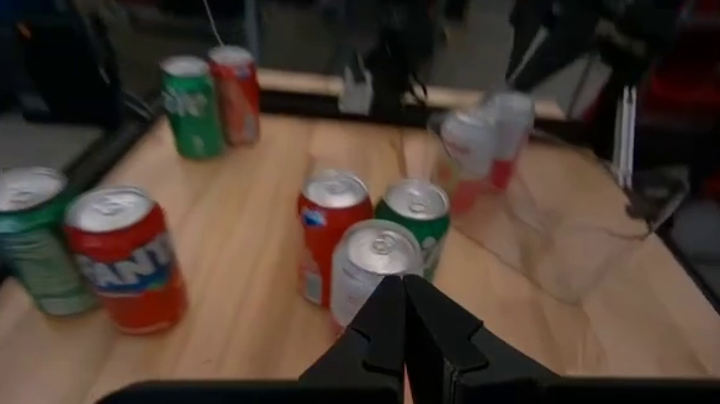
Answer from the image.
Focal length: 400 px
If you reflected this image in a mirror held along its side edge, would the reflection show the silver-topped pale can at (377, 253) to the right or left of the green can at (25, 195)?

left

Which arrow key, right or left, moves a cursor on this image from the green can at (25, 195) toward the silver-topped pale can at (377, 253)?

right

